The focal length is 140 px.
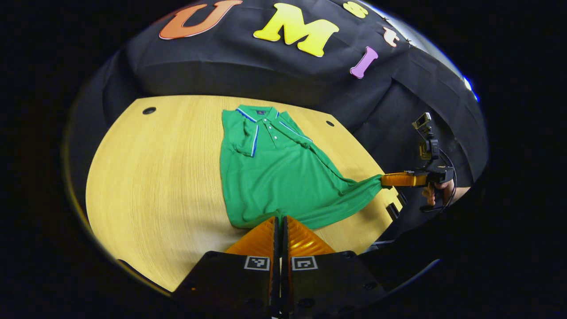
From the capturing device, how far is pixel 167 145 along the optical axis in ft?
0.814

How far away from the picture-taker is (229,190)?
24.1 centimetres

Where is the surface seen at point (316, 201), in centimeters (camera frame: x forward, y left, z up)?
(29.0, -7.3, -9.7)

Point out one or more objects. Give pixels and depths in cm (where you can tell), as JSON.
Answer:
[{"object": "wooden table", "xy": [145, 186]}, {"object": "green shirt", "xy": [274, 177], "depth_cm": 30.0}]

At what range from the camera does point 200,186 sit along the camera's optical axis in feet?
0.738

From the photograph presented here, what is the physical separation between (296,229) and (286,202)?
0.499 ft

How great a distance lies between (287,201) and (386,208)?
367 mm

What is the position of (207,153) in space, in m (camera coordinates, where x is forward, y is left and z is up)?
(0.282, 0.166, 0.022)

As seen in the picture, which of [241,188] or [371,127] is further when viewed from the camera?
[371,127]

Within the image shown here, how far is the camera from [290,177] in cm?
31.6

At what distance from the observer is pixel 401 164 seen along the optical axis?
82.9 cm

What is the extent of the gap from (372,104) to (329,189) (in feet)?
3.088

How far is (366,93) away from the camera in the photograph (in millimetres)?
723

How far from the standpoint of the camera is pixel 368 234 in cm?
26.7

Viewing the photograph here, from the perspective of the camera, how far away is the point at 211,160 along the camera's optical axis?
275 mm

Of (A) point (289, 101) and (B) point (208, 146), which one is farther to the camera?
(A) point (289, 101)

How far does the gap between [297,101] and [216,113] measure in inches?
16.85

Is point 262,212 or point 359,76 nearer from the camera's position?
point 262,212
